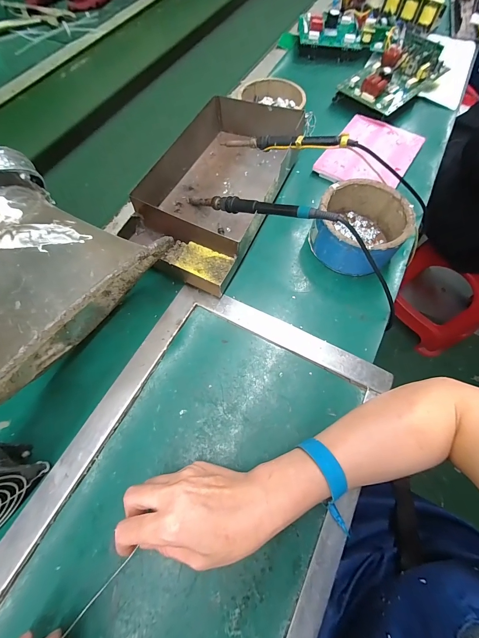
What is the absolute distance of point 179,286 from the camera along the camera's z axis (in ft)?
1.285

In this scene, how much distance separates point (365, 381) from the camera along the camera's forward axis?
334 mm

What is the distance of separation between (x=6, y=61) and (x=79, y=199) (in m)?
0.564

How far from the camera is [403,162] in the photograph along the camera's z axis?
482mm

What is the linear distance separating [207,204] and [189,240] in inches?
2.72

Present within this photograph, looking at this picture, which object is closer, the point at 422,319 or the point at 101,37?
the point at 101,37

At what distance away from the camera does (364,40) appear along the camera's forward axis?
2.035ft

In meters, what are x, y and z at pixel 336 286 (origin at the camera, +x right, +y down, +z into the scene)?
(0.138, -0.046, 0.392)

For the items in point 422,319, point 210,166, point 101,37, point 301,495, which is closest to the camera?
point 301,495

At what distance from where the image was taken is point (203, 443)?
312mm

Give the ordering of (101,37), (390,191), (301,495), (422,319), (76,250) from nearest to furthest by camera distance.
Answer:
(76,250) → (301,495) → (390,191) → (101,37) → (422,319)

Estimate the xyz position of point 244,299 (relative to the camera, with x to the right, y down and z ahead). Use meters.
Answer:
(0.006, -0.026, 0.381)

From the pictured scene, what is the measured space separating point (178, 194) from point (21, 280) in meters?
0.318

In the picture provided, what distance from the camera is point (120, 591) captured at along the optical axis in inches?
10.10

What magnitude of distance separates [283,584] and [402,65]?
33.98 inches

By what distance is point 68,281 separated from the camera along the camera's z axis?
194 mm

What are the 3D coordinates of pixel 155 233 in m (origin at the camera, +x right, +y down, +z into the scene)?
(-0.125, -0.127, 0.412)

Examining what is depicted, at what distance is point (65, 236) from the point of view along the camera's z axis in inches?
8.32

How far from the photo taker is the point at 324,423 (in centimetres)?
32.1

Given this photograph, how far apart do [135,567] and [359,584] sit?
0.817 ft

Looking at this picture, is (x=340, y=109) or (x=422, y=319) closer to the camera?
(x=340, y=109)

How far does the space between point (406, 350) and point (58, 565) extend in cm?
122.5

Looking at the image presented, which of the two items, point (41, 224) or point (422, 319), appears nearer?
point (41, 224)
